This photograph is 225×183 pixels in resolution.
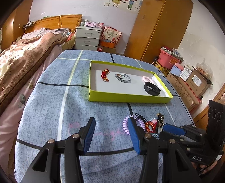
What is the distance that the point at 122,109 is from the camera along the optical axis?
199mm

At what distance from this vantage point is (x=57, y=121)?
0.14 meters

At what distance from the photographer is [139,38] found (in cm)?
109.2

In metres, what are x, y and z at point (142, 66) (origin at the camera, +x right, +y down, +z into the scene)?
(0.170, -0.165, 0.428)

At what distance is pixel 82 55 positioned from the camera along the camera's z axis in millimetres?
350

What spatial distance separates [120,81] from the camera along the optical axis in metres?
0.27

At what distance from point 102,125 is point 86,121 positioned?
0.03 meters

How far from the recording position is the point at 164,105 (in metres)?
0.26

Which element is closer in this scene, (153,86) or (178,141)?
(178,141)

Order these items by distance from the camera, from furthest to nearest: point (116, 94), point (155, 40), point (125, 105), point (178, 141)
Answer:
point (155, 40) > point (125, 105) > point (116, 94) > point (178, 141)

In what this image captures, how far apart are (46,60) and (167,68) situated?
1362 mm

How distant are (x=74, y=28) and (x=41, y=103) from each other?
1659 millimetres

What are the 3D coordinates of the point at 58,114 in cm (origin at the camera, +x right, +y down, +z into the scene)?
(-10.6, 3.4, 14.7)

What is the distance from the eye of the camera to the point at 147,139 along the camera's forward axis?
70 mm

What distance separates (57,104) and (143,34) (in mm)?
1389

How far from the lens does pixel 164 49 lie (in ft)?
2.87

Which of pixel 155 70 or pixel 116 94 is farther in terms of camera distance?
pixel 155 70
